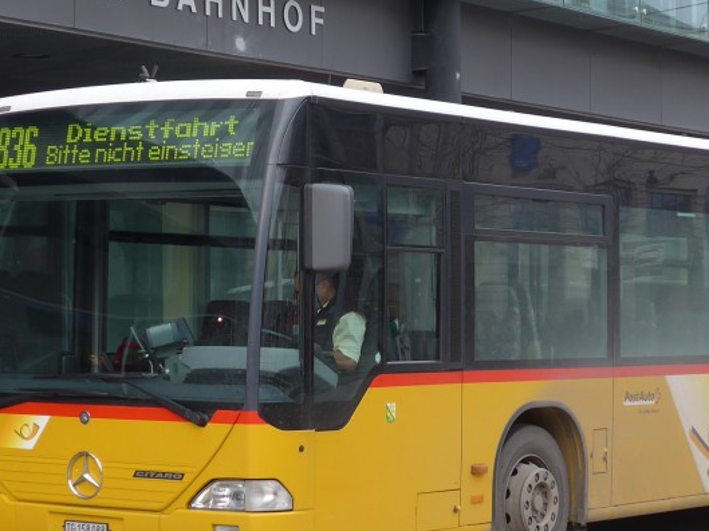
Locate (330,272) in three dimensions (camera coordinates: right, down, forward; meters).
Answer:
(-0.13, 0.04, 10.20)

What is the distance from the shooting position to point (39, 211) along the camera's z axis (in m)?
10.8

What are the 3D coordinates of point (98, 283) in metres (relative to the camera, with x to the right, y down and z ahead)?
(-1.45, 0.10, 10.48)

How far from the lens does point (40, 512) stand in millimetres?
10698

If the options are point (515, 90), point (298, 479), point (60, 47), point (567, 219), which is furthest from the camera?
point (515, 90)

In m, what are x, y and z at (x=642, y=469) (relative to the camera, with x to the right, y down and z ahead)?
(2.00, 1.42, 12.74)

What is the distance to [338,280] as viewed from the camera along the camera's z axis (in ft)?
33.7

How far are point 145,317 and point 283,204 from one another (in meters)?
1.04

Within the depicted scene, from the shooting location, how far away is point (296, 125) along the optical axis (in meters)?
10.1

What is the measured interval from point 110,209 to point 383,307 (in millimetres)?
1654

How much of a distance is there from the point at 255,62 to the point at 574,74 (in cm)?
513

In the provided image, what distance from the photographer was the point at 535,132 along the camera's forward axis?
11.9 metres

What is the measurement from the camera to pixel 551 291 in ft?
39.4

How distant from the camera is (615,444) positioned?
12453 millimetres

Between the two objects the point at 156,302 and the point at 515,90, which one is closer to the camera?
the point at 156,302

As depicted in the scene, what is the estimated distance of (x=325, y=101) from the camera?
10.3 meters

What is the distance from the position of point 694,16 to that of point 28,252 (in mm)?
13225

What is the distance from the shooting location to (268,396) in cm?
995

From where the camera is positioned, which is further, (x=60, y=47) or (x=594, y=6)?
(x=594, y=6)

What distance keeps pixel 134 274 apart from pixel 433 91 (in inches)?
347

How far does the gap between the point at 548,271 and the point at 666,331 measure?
4.94ft

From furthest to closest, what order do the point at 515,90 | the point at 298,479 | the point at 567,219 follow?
the point at 515,90 > the point at 567,219 > the point at 298,479

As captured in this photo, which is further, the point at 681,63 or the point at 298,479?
the point at 681,63
